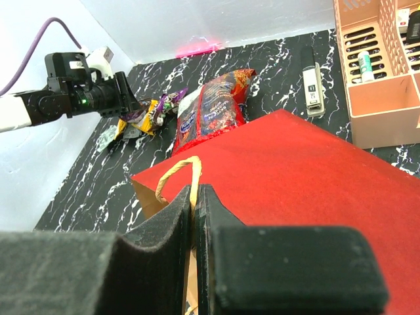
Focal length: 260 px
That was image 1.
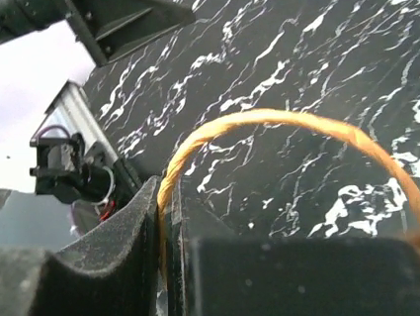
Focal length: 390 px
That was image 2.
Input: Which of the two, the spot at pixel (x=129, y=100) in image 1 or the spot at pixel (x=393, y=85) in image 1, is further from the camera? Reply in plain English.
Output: The spot at pixel (x=129, y=100) in image 1 is further.
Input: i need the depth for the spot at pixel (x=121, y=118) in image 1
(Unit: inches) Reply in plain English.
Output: 26.4 inches.
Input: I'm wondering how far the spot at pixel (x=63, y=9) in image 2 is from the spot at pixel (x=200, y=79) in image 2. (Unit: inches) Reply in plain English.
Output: I get 14.0 inches.
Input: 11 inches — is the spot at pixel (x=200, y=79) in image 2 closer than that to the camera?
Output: No
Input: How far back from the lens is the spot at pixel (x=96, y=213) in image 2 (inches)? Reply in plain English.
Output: 26.2 inches or so.
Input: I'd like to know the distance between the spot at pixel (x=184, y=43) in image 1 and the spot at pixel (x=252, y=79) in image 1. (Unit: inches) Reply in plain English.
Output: approx 13.0 inches
